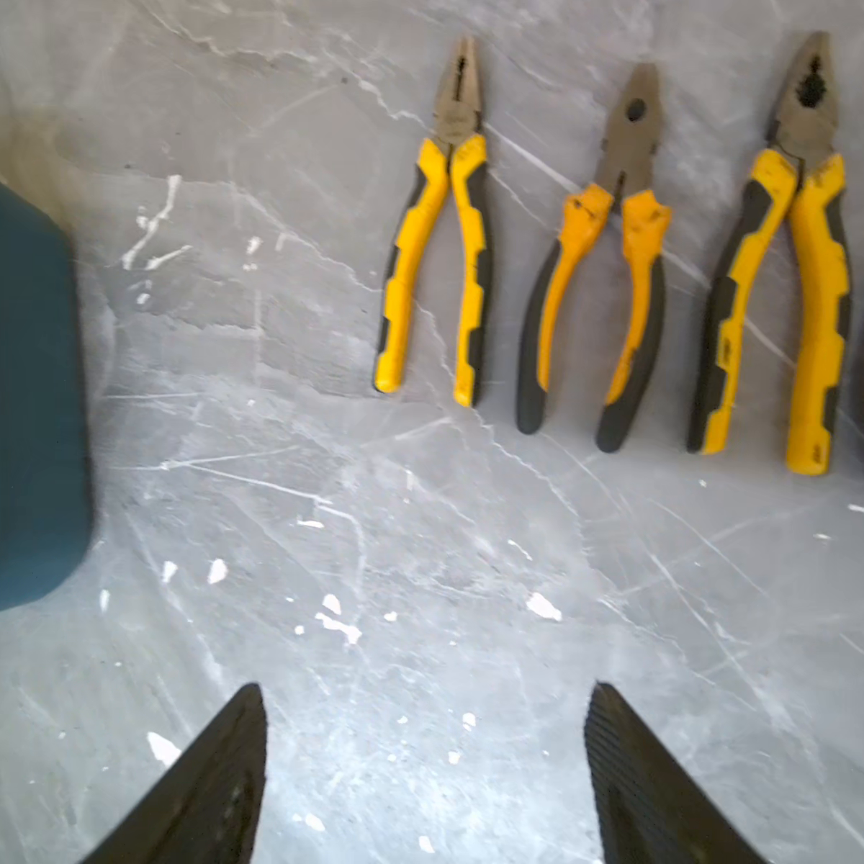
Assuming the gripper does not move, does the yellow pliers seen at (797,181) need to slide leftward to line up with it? Yes
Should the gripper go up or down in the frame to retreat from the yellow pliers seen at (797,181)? Down
